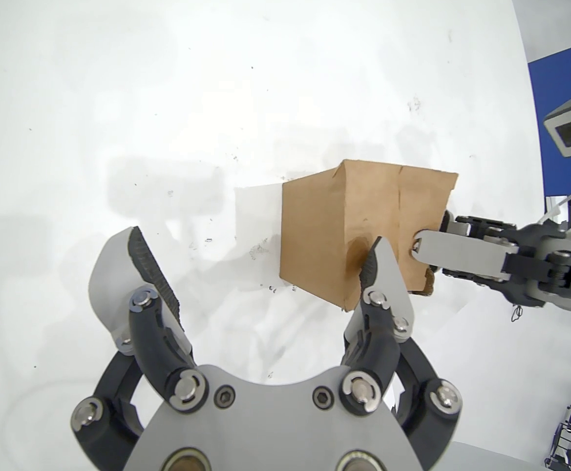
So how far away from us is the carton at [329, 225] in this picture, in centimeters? Close to 13.8 cm.
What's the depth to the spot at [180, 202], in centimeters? The camera is 15.5 cm from the spot at [180, 202].
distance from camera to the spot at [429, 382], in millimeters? Roughly 73 mm.
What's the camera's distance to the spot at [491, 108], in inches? Roughly 13.9 in.
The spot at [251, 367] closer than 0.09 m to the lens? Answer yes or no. No
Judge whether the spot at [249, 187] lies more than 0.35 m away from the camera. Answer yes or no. No
